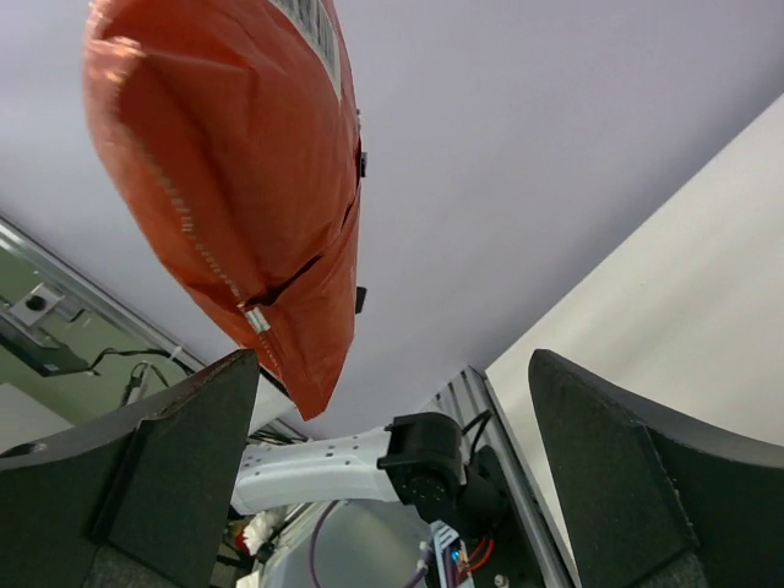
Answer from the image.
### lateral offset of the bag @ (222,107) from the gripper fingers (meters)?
left: 0.037 meters

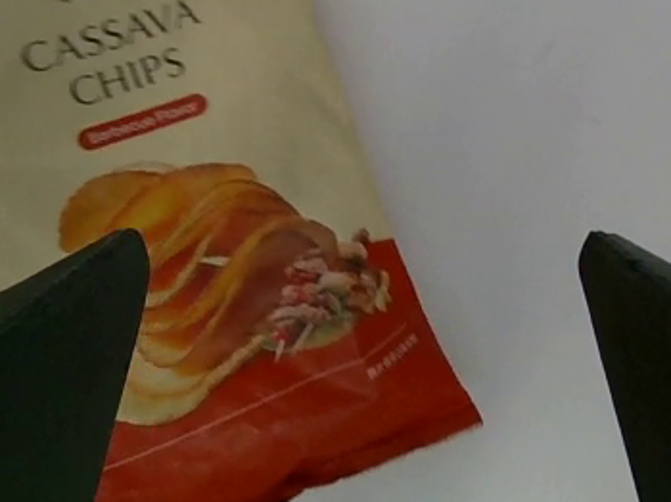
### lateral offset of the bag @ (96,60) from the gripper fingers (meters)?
left: 0.106 meters

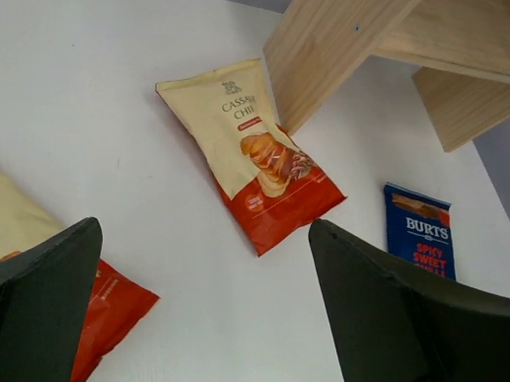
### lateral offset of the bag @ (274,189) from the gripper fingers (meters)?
right: 0.086 meters

